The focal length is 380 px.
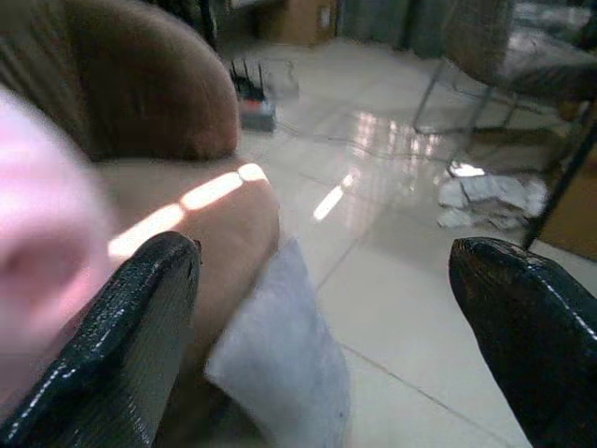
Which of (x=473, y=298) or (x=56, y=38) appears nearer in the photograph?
(x=473, y=298)

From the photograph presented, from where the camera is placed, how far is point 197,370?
0.552 metres

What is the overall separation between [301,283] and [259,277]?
0.077 meters

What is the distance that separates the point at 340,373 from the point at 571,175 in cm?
71.7

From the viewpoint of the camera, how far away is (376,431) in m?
0.775

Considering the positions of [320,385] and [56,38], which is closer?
[320,385]

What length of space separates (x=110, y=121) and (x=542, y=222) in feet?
3.529

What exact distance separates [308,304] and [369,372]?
386 millimetres

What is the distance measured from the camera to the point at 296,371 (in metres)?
0.539

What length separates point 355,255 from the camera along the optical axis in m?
1.131

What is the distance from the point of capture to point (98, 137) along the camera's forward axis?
0.808 meters

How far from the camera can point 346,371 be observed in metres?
0.695

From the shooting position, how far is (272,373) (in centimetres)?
51.7

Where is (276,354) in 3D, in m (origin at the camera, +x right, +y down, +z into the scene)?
(-0.029, 0.185, 0.522)

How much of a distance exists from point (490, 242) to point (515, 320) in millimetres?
20

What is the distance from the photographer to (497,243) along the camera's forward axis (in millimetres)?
87

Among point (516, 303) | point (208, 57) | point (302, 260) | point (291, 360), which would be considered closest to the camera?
point (516, 303)

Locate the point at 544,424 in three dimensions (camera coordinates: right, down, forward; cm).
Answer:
(4.6, 3.8, 7.1)

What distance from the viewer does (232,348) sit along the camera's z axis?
1.713 feet

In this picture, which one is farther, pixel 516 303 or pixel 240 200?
pixel 240 200

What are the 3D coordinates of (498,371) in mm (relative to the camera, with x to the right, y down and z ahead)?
(45, 34, 83)

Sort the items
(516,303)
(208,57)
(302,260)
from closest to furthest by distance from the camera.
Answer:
(516,303) → (302,260) → (208,57)

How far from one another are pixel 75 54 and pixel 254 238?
50.7cm
